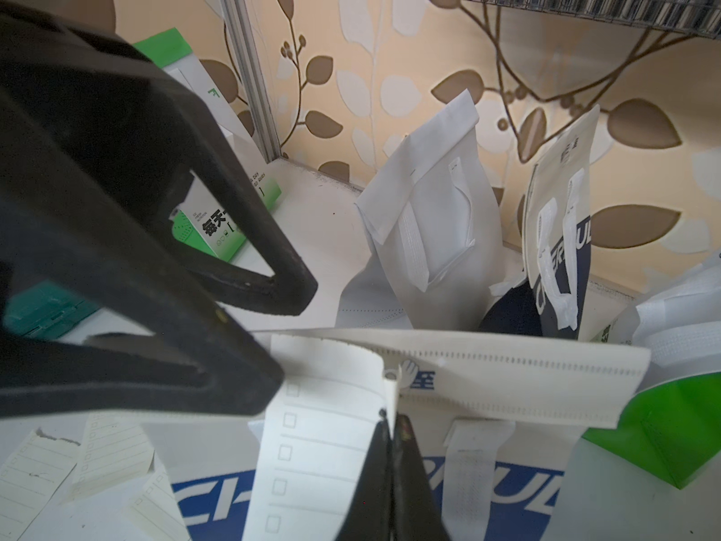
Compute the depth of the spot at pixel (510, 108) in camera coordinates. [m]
About 0.421 metres.
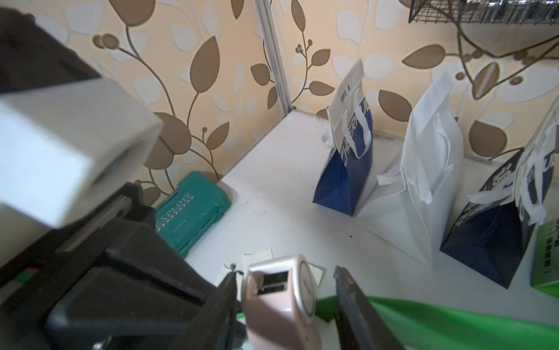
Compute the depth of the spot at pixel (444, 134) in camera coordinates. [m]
About 0.355 metres.
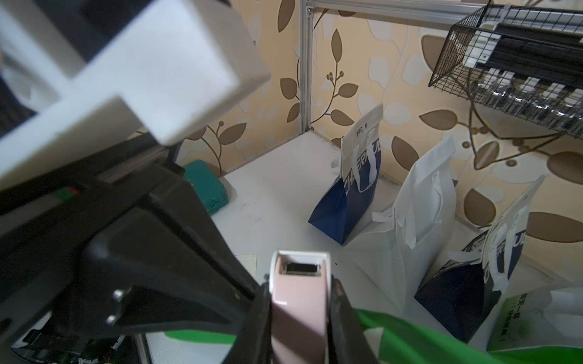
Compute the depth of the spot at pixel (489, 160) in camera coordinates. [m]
About 0.473 metres.
